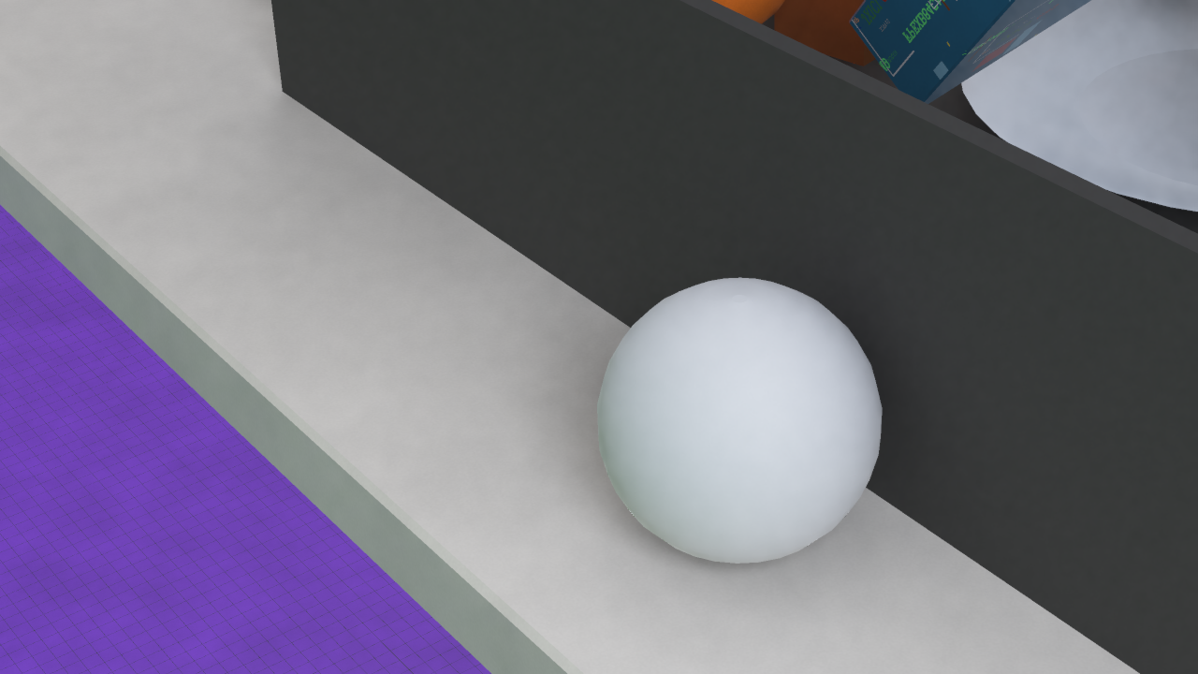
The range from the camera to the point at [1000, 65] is 30.4 inches.
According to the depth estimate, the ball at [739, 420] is 20.2 inches from the camera.
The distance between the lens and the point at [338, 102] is 30.6 inches.
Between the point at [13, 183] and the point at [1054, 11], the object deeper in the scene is the point at [13, 183].
